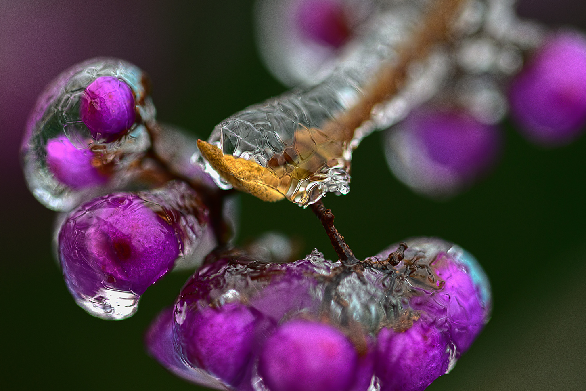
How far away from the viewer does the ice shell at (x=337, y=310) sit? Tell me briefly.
Looks like 35 millimetres.
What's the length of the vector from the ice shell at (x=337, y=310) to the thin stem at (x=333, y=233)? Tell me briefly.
Close to 3 millimetres.
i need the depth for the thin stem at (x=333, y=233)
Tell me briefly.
It's 36 millimetres away.
